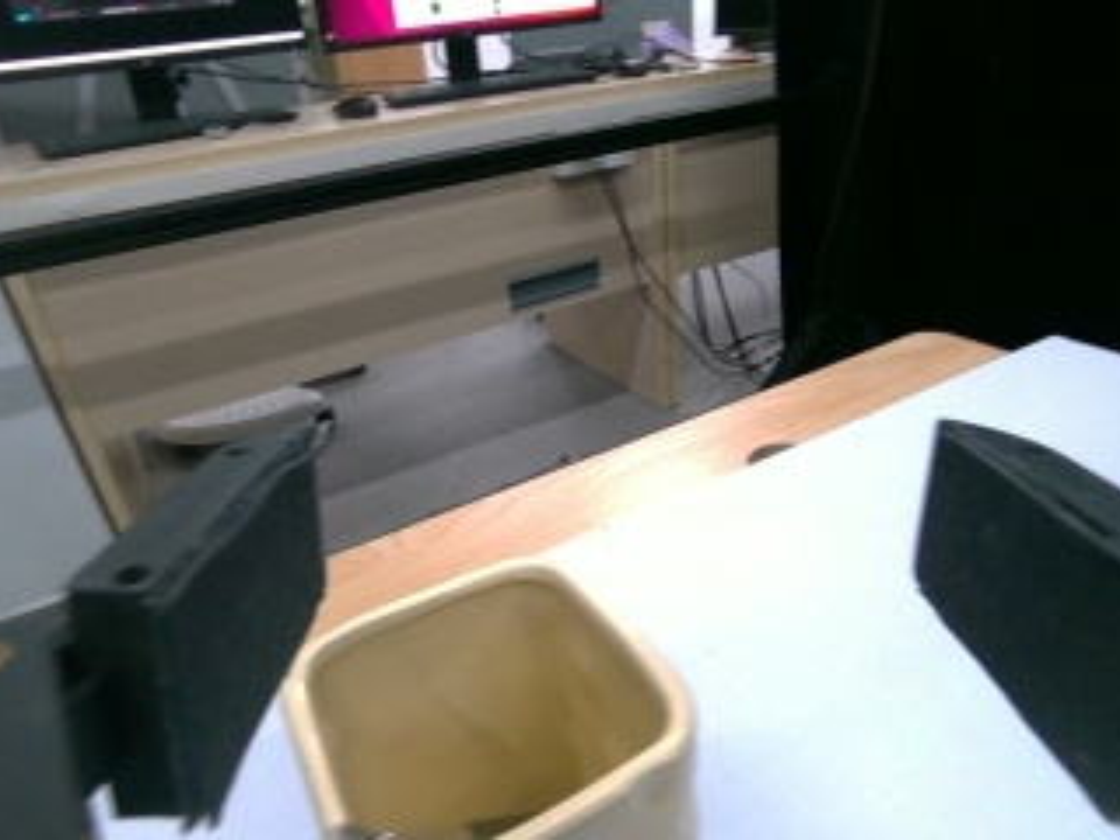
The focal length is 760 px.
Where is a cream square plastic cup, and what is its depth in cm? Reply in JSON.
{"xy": [488, 708], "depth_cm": 23.2}
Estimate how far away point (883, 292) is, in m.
1.53
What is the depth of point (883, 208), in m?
1.42
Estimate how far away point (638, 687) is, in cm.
18.6
